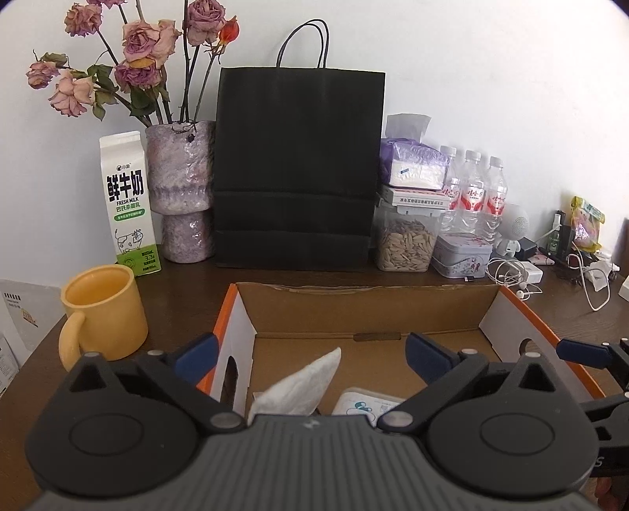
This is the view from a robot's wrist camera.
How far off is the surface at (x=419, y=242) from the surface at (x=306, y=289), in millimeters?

261 mm

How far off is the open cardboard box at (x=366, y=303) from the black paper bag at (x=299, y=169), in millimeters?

230 mm

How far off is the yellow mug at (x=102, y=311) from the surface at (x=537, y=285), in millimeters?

711 mm

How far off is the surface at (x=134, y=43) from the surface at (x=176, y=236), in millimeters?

322 mm

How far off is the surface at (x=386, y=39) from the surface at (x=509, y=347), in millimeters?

553 mm

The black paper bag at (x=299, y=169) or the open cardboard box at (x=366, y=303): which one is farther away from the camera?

the black paper bag

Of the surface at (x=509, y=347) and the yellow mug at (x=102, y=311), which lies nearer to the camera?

the yellow mug at (x=102, y=311)

